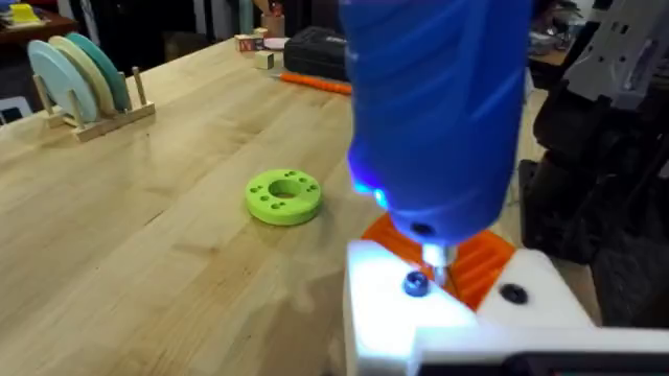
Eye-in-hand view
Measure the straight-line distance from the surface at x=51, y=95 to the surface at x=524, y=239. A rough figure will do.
0.64 meters
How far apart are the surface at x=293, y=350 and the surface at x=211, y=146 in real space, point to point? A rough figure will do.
0.34 meters
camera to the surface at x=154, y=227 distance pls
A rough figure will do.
0.40 meters
